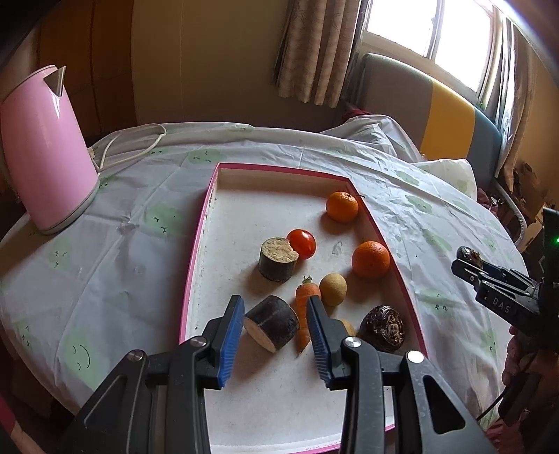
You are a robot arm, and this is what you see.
**Question:** I'd like to know the distance between pixel (x=443, y=340) and pixel (x=139, y=309). Give it in centimetres. A rough figure will do. Leave out the unit.
**Answer:** 31

**Question:** Tell me the distance from the viewpoint to pixel (x=139, y=309). Give it in centimetres. A rough figure will do. Leave out the unit.
**Answer:** 15

**Question:** Give an estimate of the distance between pixel (x=271, y=411) and pixel (x=282, y=296). Give it in centimetres. A rough figure will do. Leave out the unit.
**Answer:** 10

**Question:** Which lies at a shorter distance from the camera: pixel (x=271, y=411) or pixel (x=132, y=143)?
**Answer:** pixel (x=271, y=411)

**Question:** Camera distance of pixel (x=443, y=340)? Give it in centimetres. A rough figure will do. Leave out the unit.
**Answer:** 17

